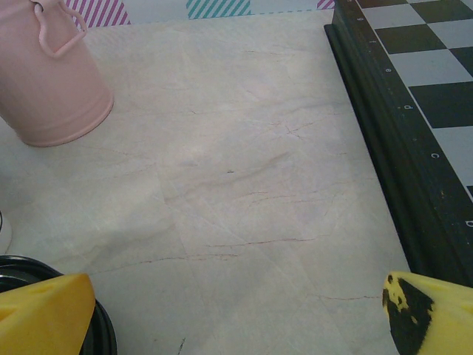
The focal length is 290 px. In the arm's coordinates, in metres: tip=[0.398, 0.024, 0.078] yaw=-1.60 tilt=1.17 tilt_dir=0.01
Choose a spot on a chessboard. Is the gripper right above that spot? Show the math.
Chessboard: pixel (403, 52)
Going straight down, the gripper lands at: (249, 336)
Error right in the picture ≈ 0.121 m
Error up in the picture ≈ 0.172 m
Picture right, in the arm's axes = (cos(yaw), sin(yaw)) = (cos(-1.60), sin(-1.60)) = (-0.029, -1.000)
Picture up, in the arm's axes = (-sin(yaw), cos(yaw)) = (1.000, -0.029)
Move = error right × picture right + error up × picture up = 0.121 × (-0.029, -1.000) + 0.172 × (1.000, -0.029) = (0.168, -0.126) m
Target = tip + move = (0.398, 0.024) + (0.168, -0.126) = (0.566, -0.102) m
Distance to move = √(0.168² + (-0.126)²) = 0.210 m
Lined up (within 0.02 m)? 0.210 ≥ 0.02, so no
